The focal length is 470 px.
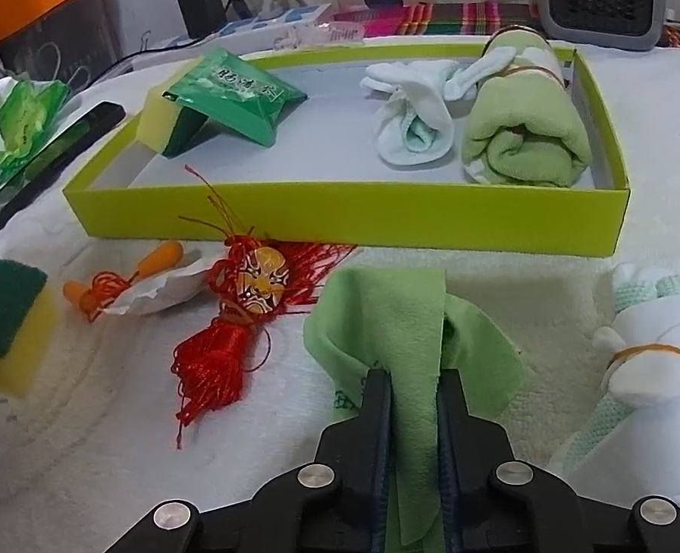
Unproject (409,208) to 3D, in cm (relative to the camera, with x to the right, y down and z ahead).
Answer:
(2.6, -2.5, 17.1)

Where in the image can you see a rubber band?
(659, 347)

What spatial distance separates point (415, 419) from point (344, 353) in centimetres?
3.3

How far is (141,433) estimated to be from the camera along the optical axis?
15.7cm

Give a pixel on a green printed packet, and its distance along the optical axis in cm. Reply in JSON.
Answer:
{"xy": [233, 90], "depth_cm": 26.1}

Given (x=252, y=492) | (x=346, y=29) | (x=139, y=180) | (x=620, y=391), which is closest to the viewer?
(x=620, y=391)

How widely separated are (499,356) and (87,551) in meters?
0.16

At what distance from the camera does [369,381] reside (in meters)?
0.11

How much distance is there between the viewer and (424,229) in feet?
0.58

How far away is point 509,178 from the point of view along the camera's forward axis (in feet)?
0.61

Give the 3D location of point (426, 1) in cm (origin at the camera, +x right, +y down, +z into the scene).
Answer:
(9.3, -32.8, 48.0)

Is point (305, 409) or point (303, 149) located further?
point (303, 149)

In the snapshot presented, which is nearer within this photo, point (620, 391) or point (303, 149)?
point (620, 391)

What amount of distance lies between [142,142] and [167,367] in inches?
6.67

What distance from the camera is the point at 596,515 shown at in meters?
0.06

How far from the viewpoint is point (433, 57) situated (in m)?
0.26

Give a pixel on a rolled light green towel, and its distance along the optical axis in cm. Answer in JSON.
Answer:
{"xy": [524, 128], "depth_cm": 17.6}

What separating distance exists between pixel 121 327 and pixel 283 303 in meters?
0.08

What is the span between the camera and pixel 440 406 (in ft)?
0.33

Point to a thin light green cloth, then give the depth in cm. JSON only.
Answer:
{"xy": [411, 334], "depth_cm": 11.9}

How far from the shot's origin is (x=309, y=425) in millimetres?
147

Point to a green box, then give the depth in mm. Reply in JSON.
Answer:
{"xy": [335, 212], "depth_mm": 182}
